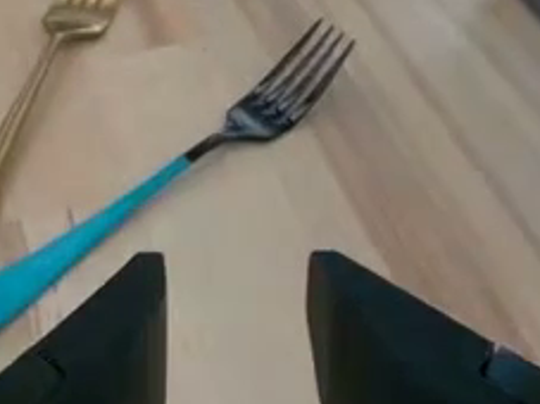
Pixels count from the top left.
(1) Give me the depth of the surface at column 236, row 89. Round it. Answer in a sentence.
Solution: It's 29 centimeters away.
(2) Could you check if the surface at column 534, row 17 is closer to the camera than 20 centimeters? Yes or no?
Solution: No
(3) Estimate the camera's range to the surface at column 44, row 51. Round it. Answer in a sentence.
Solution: It's roughly 29 centimeters from the lens.
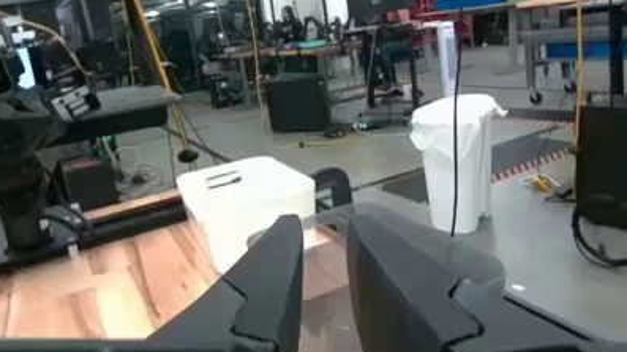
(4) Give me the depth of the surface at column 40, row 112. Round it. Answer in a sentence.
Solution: It's 49 centimeters away.
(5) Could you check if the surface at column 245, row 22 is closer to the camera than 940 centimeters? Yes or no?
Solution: Yes
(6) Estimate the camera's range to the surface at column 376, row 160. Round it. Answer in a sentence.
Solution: It's roughly 380 centimeters from the lens.
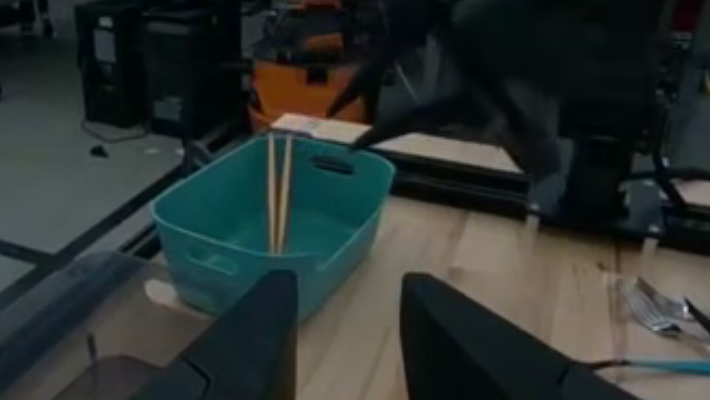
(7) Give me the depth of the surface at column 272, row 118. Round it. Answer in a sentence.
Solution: It's 284 centimeters away.
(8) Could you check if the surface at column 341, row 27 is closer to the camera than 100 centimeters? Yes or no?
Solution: No
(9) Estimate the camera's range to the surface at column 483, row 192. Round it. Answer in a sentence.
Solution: It's roughly 74 centimeters from the lens.
